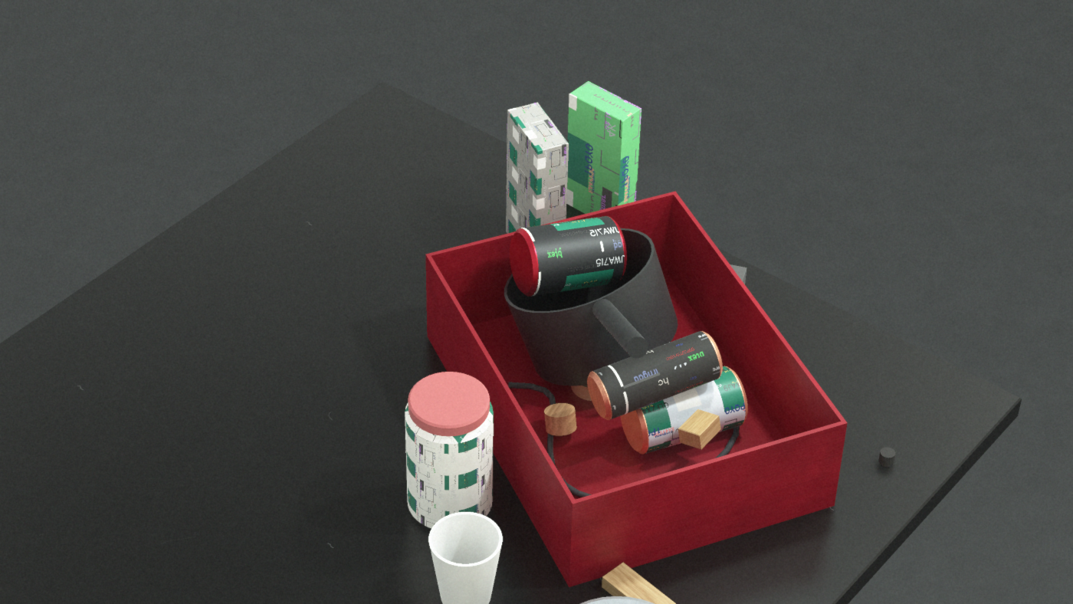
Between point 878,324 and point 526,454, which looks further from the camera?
point 878,324

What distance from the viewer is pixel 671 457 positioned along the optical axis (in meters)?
2.346

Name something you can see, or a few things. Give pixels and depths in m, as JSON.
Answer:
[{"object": "cylinder", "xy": [560, 419], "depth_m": 2.337}, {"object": "box", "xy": [602, 149], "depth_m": 2.573}]

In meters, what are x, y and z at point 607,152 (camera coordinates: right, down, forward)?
(0.082, -0.173, 2.569)

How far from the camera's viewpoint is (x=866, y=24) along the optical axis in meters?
4.587

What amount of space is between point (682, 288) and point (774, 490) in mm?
366

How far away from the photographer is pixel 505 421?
89.67 inches

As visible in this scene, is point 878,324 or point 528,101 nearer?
point 878,324

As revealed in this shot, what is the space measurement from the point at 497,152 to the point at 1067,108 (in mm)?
1980

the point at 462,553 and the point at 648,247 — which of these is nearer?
the point at 462,553

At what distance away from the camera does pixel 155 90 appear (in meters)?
4.366

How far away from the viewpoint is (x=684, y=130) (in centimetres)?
430.0

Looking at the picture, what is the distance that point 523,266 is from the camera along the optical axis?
238.3cm

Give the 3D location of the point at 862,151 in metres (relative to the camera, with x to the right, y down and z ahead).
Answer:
(0.626, -0.289, 4.261)

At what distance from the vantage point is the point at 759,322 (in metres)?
2.357

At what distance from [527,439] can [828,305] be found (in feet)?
1.596

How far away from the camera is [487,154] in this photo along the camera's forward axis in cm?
273.9

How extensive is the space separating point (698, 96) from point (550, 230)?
6.741 feet
